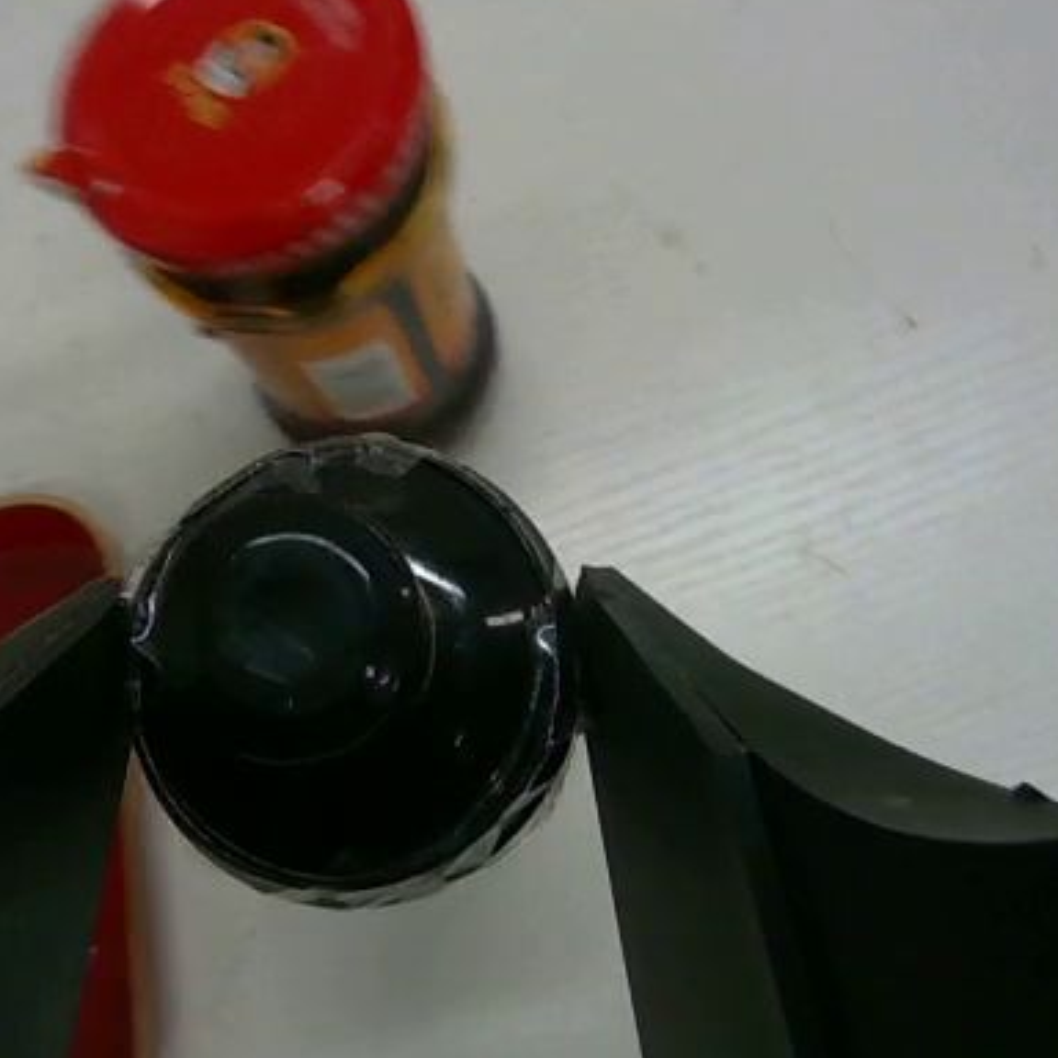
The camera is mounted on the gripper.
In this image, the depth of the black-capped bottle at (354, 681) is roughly 121 mm.
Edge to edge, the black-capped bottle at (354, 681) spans 53 mm.
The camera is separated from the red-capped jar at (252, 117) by 177 mm.
